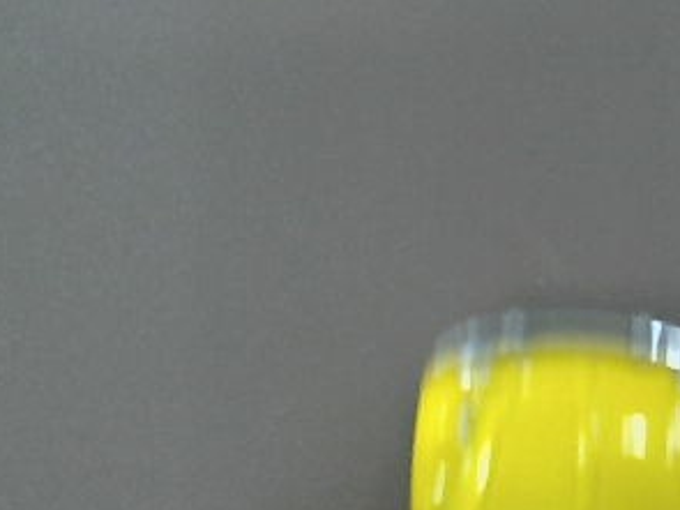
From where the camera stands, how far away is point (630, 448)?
0.128m

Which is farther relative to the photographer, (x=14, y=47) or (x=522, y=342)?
(x=14, y=47)

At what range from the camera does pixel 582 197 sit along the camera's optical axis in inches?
7.21

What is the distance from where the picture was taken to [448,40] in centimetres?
19.3

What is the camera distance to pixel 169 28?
0.198 m

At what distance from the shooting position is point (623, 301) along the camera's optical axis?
17.8 centimetres

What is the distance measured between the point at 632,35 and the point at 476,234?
0.046m

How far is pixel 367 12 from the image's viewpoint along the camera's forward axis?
19.6 cm

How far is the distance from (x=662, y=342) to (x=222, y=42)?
3.66 inches

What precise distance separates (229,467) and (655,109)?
0.096 m

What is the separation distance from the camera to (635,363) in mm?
137

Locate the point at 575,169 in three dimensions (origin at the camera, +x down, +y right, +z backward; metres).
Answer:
(-0.015, 0.041, -0.185)

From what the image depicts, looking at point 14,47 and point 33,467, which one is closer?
point 33,467

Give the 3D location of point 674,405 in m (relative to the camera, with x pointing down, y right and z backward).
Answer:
(0.019, 0.042, -0.132)

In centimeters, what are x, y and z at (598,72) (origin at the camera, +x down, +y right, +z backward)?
(-3.2, 4.6, -18.9)

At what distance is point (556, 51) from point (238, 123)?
0.057 meters

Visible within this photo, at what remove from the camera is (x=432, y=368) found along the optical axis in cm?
17.7

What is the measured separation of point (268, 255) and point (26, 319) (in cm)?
4.1

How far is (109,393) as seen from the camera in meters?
0.181
